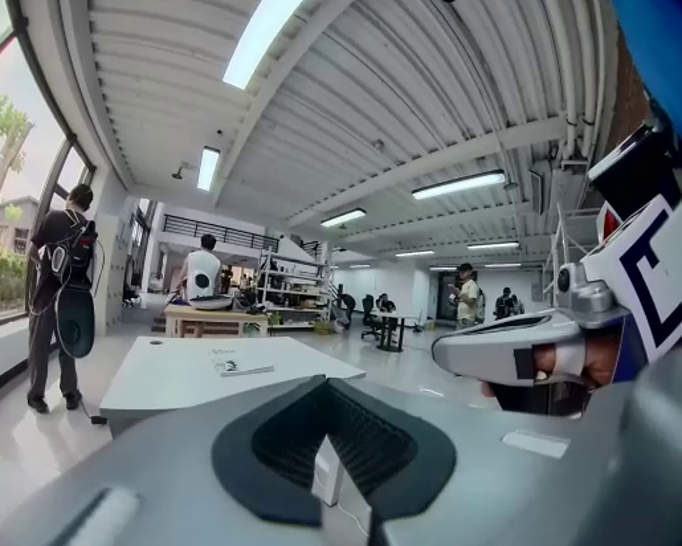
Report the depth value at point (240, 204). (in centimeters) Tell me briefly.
Point (240, 204) lies at roughly 435.6 cm from the camera.
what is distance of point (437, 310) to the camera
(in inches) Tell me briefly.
Point (437, 310) appears at a camera distance of 267.0 in.
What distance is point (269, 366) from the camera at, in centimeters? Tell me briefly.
From where the picture was taken, point (269, 366) is about 62.6 cm away.
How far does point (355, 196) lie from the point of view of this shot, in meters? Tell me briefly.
Point (355, 196) sits 3.470 m from the camera.
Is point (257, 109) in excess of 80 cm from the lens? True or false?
True.
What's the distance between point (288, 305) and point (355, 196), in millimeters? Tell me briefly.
The segment joining point (288, 305) and point (355, 196) has a length of 3099 mm.
